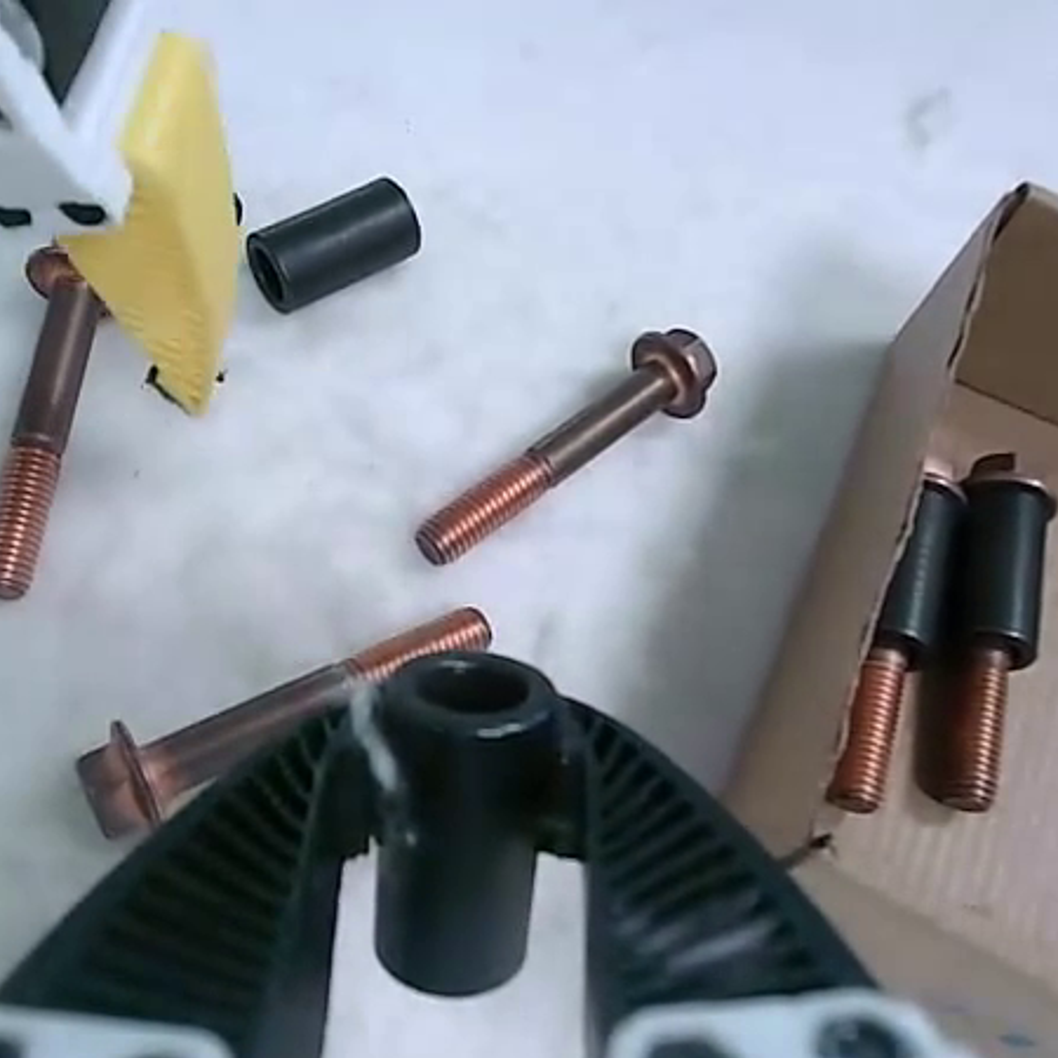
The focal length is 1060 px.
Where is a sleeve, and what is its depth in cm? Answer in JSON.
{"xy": [461, 826], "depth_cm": 11.8}
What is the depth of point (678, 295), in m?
0.26
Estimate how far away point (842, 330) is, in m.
0.26
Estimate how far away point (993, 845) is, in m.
0.21
